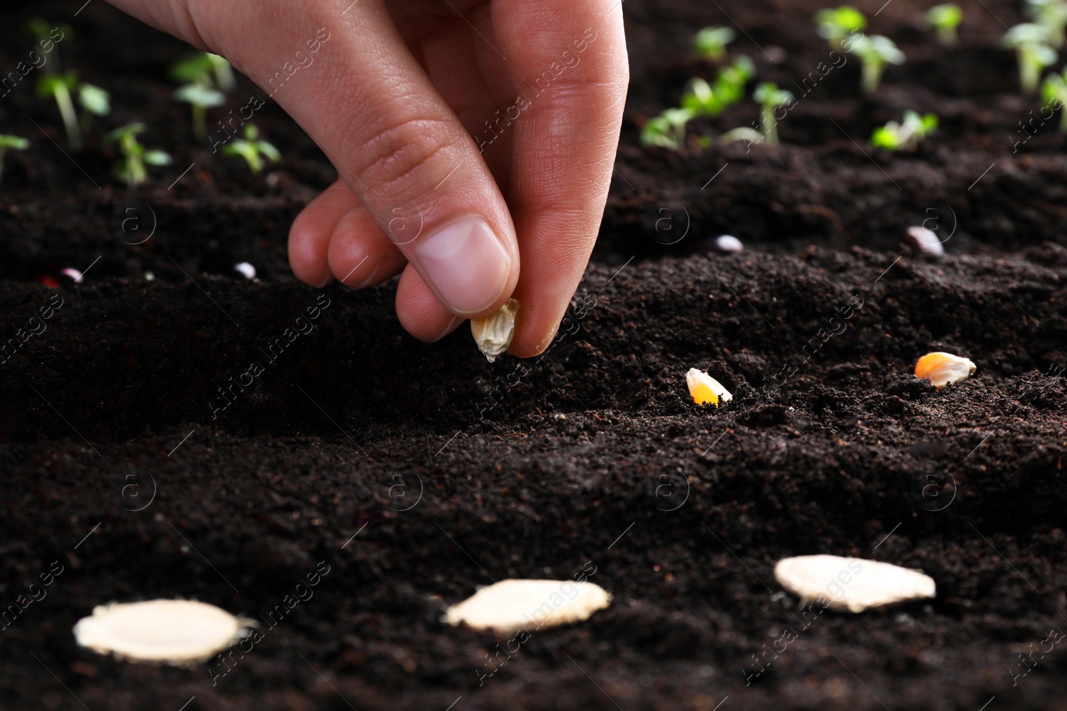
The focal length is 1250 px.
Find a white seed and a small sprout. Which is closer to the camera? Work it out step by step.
White seed: pixel (159, 630), depth ≈ 14.9 cm
Small sprout: pixel (63, 102), depth ≈ 27.5 cm
Depths: 14.9 < 27.5
Closer: white seed
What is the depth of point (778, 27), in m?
0.349
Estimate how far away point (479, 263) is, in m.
0.174
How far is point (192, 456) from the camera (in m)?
0.173
